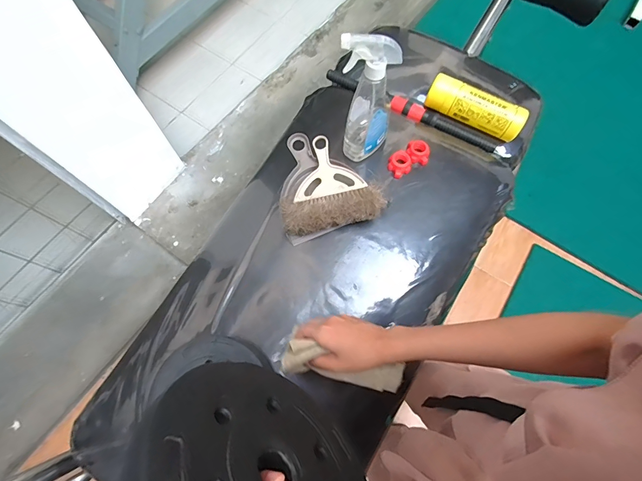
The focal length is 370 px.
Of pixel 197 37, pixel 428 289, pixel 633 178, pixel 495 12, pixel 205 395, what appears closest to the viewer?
pixel 205 395

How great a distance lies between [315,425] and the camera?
0.315m

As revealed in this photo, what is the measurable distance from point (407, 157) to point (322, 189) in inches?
6.61

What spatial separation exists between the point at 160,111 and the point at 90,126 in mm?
882

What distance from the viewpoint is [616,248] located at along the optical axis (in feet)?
5.333

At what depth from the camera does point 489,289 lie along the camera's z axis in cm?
127.9

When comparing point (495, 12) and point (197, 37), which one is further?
point (197, 37)

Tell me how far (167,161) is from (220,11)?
1.183m

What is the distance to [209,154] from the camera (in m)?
1.412

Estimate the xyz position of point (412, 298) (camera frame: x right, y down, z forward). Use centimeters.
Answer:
(16.1, 10.1, 64.2)

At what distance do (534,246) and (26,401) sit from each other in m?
1.759

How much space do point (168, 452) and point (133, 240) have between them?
1277 millimetres

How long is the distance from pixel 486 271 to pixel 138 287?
3.960ft

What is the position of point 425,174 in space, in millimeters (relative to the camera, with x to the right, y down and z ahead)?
(193, -121, 673)

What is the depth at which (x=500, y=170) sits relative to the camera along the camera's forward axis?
730mm

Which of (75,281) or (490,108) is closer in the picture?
(490,108)

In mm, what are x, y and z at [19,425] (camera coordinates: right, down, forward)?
(-908, 556, 1102)

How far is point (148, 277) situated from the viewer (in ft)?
4.046

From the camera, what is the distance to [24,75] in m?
0.802

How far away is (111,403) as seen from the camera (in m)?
0.602

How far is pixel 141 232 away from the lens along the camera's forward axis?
4.283ft

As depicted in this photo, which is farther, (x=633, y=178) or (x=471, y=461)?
(x=633, y=178)

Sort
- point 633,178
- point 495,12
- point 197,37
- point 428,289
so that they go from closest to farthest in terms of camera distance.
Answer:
point 428,289 < point 495,12 < point 633,178 < point 197,37
